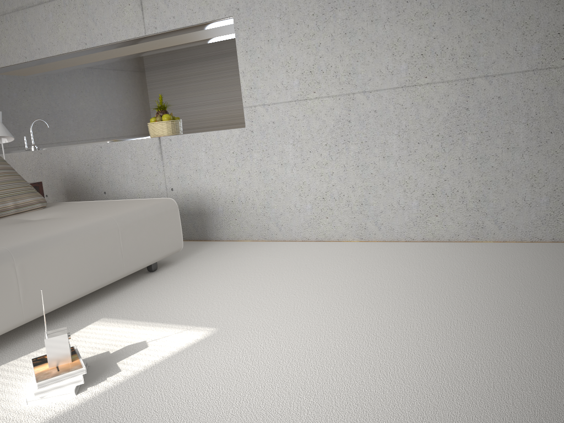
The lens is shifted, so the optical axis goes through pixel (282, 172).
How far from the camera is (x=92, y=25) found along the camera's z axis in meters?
4.79

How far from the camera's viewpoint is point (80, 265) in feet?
9.74

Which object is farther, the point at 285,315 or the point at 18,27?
the point at 18,27

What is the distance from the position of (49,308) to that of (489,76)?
10.5 ft

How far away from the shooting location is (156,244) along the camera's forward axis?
11.9 ft

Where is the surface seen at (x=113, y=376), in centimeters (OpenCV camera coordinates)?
(-73, 89, 213)

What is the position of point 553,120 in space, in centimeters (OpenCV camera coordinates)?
(182, -35, 328)

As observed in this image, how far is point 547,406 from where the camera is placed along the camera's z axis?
1.60m

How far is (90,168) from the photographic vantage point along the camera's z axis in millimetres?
5062

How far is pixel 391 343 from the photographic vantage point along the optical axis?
215cm

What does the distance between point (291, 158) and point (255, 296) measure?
4.82ft

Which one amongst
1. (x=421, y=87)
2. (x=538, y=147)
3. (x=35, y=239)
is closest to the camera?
(x=35, y=239)

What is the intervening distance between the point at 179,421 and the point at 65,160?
408 centimetres

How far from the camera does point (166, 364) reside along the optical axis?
2187mm

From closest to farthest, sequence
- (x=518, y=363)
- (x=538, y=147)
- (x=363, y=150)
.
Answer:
(x=518, y=363)
(x=538, y=147)
(x=363, y=150)

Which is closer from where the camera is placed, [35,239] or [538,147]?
[35,239]

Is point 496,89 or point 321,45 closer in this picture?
point 496,89

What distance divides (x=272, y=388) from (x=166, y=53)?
840 centimetres

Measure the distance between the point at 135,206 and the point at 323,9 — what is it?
2098 mm

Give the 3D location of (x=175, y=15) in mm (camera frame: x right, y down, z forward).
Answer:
(-954, -1417, 4382)

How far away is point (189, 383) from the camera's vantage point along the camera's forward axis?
2001 millimetres

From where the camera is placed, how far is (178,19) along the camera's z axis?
14.4 feet

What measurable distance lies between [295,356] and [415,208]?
195cm
